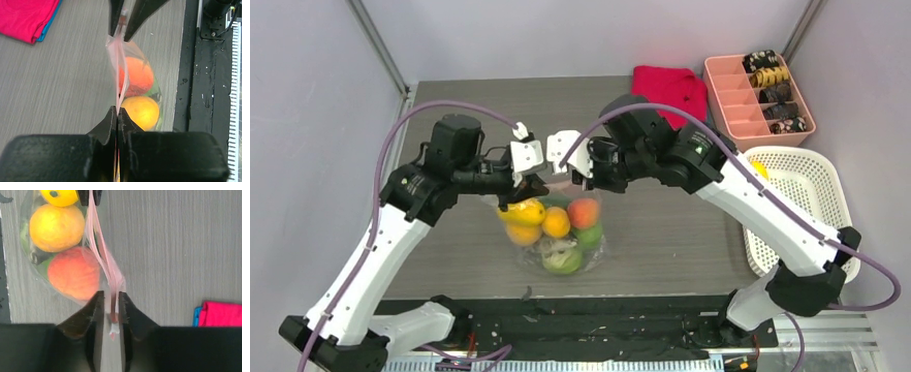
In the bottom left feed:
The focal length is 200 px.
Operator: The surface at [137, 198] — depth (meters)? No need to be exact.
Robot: About 0.46 m.
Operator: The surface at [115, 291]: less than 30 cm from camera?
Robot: yep
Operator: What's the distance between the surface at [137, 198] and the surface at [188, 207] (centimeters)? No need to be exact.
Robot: It comes to 15 cm.
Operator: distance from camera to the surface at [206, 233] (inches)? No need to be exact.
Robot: I'd say 21 in.
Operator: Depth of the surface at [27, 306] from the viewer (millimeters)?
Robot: Maybe 412 mm.
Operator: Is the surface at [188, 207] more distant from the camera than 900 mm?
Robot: nope
